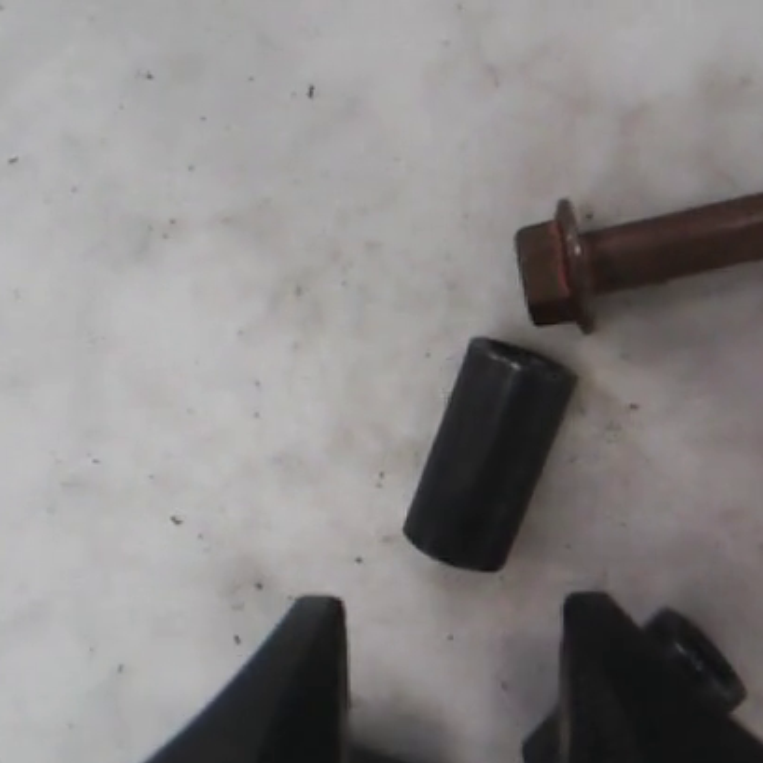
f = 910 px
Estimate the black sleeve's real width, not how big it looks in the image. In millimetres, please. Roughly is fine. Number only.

17

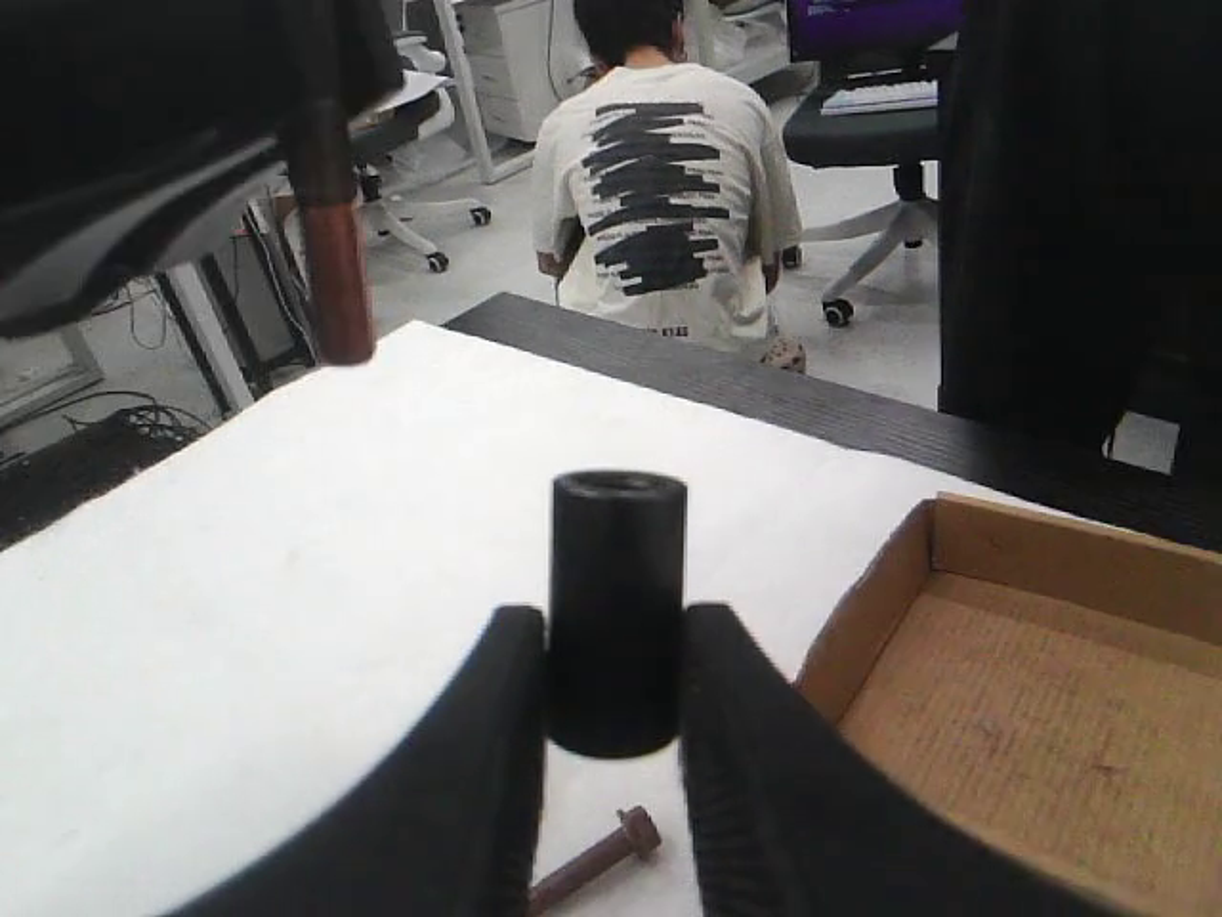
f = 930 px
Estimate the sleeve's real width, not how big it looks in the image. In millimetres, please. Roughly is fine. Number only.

17

